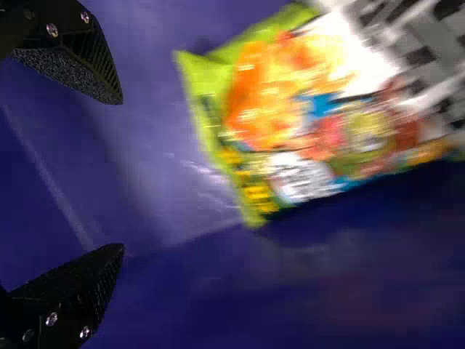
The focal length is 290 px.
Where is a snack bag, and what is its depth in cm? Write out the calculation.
Position in the image: (302, 116)
Endpoints: (202, 142), (398, 69)
Span in pixels = sqrt((398 - 202)**2 + (142 - 69)**2) = 209 px
True span ~ 15.2 cm
Distance = focal length * true span / span in pixels = 290 * 15.2 / 209 = 21.1 cm
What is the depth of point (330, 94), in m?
0.192
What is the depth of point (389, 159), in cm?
19.5
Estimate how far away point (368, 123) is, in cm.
19.0
